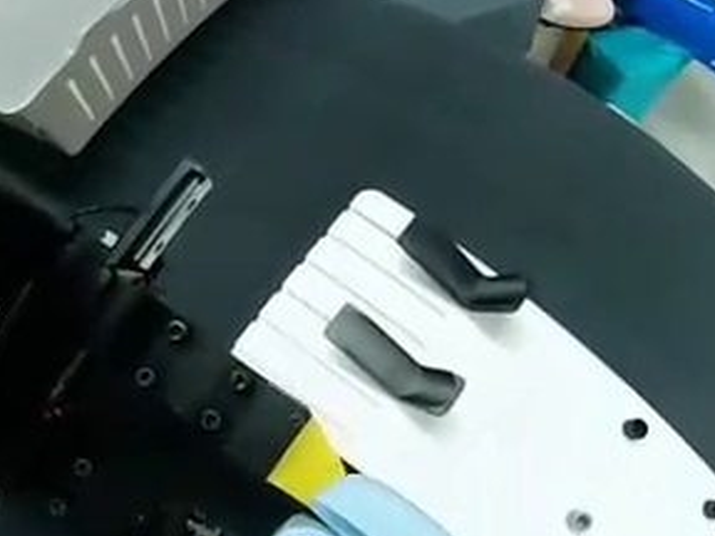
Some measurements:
Question: So how far away from us is the spot at column 584, row 405 in this picture?
1) 10.2 inches
2) 5.6 inches
Answer: 1) 10.2 inches

Question: depth of the spot at column 408, row 534
1) 8.7 inches
2) 18.7 inches
3) 4.0 inches
Answer: 3) 4.0 inches

Question: Camera-to-spot at column 547, row 35 range?
1) 13.9 inches
2) 29.4 inches
Answer: 2) 29.4 inches

Question: How far does the camera sit from the spot at column 440, row 241?
1) 21.2 inches
2) 89.5 inches
3) 43.6 inches
4) 10.3 inches
Answer: 4) 10.3 inches

Question: Which one is closer up, the spot at column 21, row 93 or the spot at column 515, row 450?
1) the spot at column 515, row 450
2) the spot at column 21, row 93
Answer: 1) the spot at column 515, row 450

